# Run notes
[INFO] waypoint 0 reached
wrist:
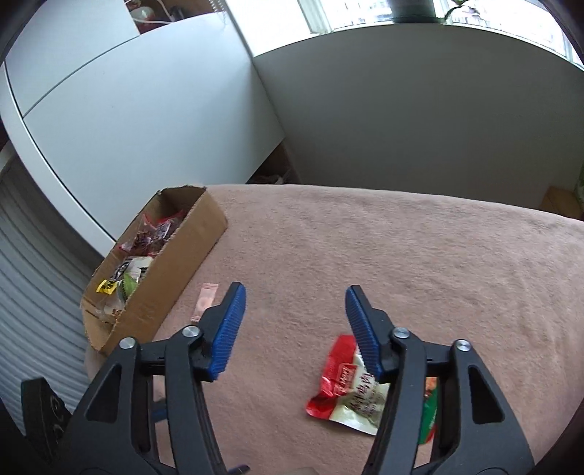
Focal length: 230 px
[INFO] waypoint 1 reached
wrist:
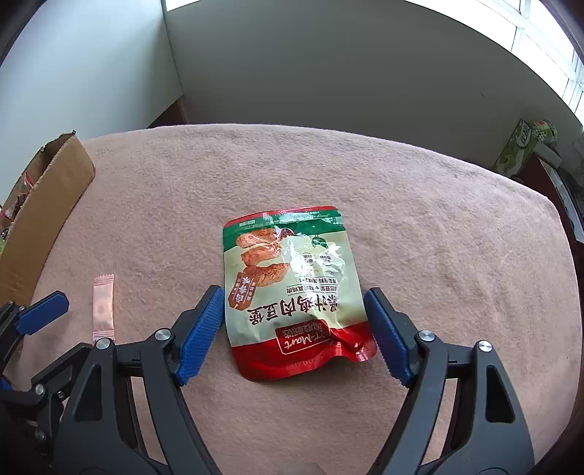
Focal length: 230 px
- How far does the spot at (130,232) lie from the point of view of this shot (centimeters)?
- Close to 14.1 cm.
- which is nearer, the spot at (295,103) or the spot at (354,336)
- The spot at (354,336) is closer.
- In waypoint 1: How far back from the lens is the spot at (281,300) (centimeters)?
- Depth: 10.7 cm.
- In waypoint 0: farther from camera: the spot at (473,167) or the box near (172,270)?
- The spot at (473,167).
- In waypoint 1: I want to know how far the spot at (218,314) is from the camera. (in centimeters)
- Close to 10.3 cm.
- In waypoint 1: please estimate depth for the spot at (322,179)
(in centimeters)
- It's about 16.3 cm away.
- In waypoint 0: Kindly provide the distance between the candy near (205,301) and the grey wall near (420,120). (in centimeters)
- About 63.5 cm apart.
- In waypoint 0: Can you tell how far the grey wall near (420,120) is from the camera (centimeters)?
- 48.6 cm.
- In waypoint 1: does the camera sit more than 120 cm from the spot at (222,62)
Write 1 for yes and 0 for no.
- 0
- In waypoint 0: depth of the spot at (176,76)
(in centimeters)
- 37.7 cm or so.
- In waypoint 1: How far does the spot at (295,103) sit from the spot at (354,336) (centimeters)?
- Close to 62.9 cm.
